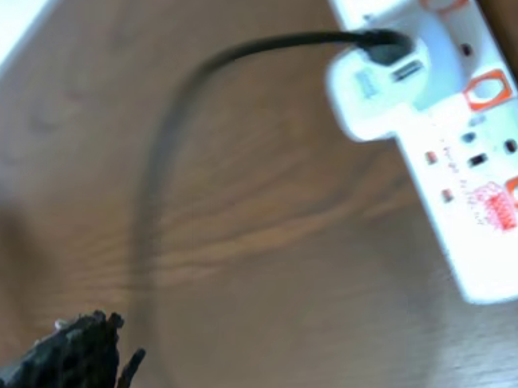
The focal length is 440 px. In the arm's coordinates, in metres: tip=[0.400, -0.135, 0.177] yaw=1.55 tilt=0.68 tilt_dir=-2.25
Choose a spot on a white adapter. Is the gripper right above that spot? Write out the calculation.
White adapter: at (442, 100)
Where the gripper would land: (479, 237)
Gap right in the image ≈ -0.013 m
Gap up in the image ≈ 0.069 m
Image right, in the arm's axes = (cos(yaw), sin(yaw)) = (cos(1.55), sin(1.55)) = (0.021, 1.000)
Image up, in the arm's axes = (-sin(yaw), cos(yaw)) = (-1.000, 0.021)
Move = gap right × image right + gap up × image up = -0.013 × (0.021, 1.000) + 0.069 × (-1.000, 0.021) = (-0.069, -0.012) m
Goal = tip + move = (0.400, -0.135) + (-0.069, -0.012) = (0.331, -0.147) m
Length of the move = √((-0.069)² + (-0.012)²) = 0.070 m
Lined up (within 0.02 m)? 0.070 ≥ 0.02, so no
